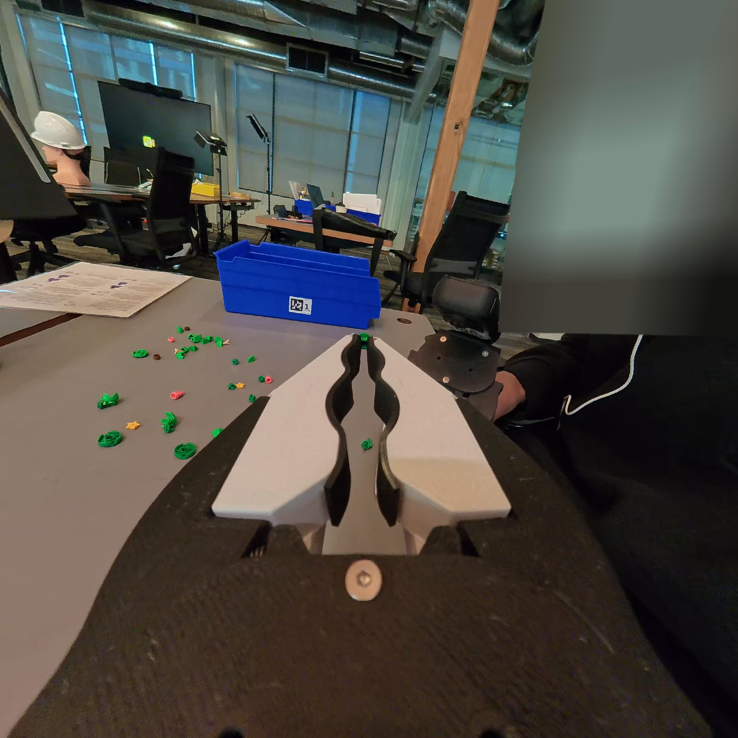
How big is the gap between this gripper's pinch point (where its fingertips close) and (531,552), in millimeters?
111

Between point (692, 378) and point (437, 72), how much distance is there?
489.9 centimetres

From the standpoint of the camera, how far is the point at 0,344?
14.18 inches

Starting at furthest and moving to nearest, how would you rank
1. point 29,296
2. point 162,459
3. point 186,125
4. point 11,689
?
1. point 186,125
2. point 29,296
3. point 162,459
4. point 11,689

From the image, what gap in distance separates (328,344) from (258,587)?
1.563ft

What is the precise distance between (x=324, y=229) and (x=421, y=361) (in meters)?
1.586

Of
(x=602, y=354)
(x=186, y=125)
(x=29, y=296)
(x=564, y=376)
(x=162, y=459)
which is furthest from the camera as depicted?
(x=186, y=125)

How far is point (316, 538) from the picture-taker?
0.204 m

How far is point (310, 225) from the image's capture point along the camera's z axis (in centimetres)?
169.0

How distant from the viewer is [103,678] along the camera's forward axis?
0.133ft

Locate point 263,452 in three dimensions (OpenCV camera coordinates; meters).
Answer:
(-0.026, 0.021, 0.077)

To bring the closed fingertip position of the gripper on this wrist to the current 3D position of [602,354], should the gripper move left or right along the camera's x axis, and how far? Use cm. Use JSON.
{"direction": "right", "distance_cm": 21.9}

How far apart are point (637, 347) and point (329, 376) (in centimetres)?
26.9

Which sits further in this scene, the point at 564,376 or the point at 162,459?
the point at 564,376

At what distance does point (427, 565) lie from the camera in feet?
0.170

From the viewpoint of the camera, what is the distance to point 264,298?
21.89 inches

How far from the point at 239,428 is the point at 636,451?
285 millimetres

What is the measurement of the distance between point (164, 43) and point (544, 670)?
306.00 inches

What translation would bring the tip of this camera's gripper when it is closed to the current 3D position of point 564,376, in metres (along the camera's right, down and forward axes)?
(0.218, 0.023, 0.193)

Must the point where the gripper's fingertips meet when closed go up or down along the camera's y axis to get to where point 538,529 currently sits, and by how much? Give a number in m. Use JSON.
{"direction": "down", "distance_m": 0.046}

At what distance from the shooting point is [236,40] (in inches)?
178.34

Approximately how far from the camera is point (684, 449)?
0.206 m

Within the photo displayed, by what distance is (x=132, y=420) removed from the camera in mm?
292

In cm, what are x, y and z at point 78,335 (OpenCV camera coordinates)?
(-38.1, -4.4, 40.7)

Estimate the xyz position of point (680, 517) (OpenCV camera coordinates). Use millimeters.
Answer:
(195, 93, 194)

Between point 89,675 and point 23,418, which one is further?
point 23,418

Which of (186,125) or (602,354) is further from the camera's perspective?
(186,125)
